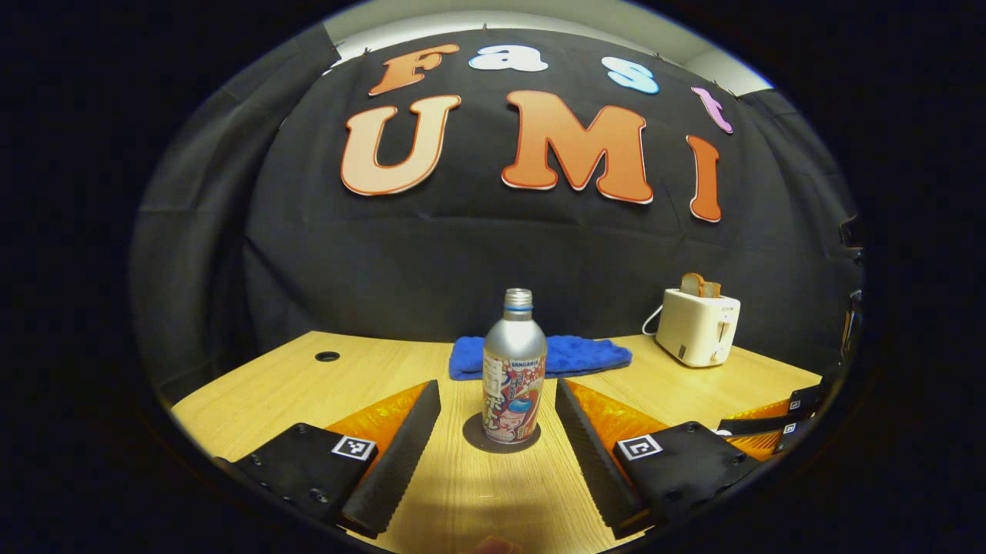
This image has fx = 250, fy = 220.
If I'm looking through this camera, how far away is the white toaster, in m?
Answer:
0.34 m
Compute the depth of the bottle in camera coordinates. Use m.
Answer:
0.19 m
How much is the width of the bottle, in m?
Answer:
0.05 m
